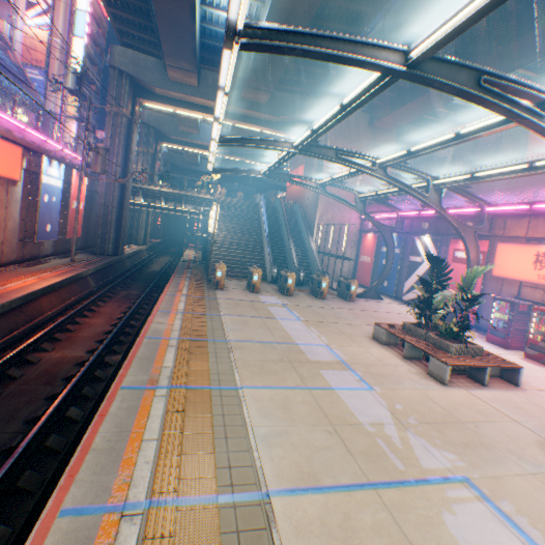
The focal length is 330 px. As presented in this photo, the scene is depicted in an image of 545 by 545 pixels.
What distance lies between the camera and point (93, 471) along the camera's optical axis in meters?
4.58

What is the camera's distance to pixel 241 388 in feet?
24.0

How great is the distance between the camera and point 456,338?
10365 mm

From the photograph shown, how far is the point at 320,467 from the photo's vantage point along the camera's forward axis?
16.6ft

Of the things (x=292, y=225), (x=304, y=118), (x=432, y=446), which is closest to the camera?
(x=432, y=446)

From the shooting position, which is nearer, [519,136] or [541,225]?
[541,225]

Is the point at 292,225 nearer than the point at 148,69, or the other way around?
the point at 148,69

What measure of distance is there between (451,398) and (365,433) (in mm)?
3323

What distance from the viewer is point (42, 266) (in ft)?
60.2

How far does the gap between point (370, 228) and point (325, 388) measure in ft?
71.8

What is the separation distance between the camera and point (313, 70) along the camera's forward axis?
900 inches

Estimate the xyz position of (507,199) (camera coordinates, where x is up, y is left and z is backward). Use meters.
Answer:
(3.49, -11.21, -15.02)

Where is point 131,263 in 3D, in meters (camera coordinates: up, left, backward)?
(0.87, 12.61, -30.66)

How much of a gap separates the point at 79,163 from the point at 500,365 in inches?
1084

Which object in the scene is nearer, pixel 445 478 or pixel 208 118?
pixel 445 478

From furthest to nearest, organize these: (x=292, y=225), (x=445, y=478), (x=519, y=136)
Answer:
(x=519, y=136), (x=292, y=225), (x=445, y=478)

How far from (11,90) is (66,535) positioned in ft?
134

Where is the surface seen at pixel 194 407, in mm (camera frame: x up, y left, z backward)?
(-2488, 1421, -6348)

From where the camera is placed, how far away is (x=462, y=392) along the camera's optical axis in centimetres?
848

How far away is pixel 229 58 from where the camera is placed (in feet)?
20.0

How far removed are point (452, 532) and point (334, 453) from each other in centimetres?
181

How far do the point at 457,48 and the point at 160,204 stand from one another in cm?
2646

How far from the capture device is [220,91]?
302 inches
